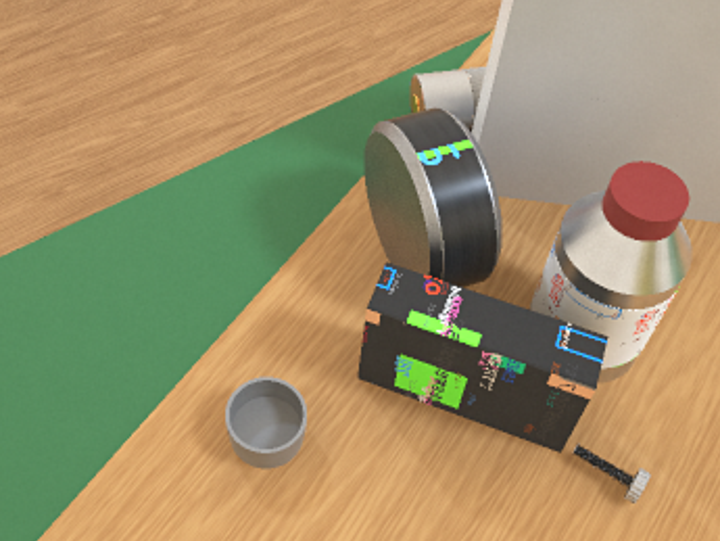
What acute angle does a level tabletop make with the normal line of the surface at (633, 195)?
90°
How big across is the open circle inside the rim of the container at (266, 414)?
1.2 inches
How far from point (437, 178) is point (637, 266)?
3.5 inches
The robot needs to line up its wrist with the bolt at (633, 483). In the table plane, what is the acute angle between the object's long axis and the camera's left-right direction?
33°
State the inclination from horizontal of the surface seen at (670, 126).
90°
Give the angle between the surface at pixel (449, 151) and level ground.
7°
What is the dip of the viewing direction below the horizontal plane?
56°
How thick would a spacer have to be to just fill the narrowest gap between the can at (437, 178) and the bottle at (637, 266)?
0.8 inches
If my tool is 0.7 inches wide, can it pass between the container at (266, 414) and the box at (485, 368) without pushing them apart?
yes
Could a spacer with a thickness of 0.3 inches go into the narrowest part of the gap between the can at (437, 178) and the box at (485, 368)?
yes
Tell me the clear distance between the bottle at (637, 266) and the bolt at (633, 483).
1.3 inches
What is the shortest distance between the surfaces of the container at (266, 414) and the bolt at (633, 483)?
4.5 inches
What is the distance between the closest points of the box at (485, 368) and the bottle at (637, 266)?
0.5 inches
